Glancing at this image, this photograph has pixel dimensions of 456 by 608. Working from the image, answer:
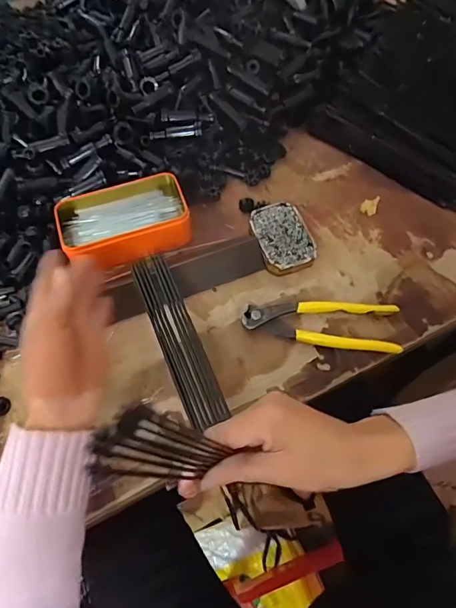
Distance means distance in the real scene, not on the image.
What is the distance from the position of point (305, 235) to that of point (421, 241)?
0.14 metres

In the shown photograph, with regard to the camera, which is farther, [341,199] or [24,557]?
[341,199]

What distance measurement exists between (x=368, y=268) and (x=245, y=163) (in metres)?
0.21

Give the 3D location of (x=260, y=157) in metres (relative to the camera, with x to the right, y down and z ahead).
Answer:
(0.042, -0.192, 0.540)

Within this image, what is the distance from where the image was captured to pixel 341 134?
558mm

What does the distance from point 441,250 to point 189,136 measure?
0.34 meters

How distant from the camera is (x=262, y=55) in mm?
569

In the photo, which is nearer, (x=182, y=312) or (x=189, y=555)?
(x=182, y=312)

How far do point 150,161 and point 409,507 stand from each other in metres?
0.53

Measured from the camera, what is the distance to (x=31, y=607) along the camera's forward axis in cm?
27.2

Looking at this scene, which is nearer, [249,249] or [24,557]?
[24,557]

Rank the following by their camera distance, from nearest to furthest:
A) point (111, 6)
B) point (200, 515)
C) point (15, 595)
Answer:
1. point (15, 595)
2. point (111, 6)
3. point (200, 515)

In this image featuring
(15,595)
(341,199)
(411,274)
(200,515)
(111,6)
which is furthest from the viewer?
(200,515)

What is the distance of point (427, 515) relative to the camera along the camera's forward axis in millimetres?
489

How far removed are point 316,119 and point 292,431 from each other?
1.464 feet

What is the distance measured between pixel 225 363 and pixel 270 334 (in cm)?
5.7

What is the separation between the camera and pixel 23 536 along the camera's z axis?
276mm

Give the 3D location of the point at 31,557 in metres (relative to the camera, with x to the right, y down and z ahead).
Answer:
(-0.132, 0.170, 0.276)

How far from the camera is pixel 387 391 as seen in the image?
2.390 feet

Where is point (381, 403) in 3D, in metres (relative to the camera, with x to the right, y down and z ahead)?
(0.272, 0.175, 0.726)

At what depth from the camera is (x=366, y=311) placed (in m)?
0.44

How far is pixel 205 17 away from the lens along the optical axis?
22.33 inches

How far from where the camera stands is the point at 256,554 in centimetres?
97.0
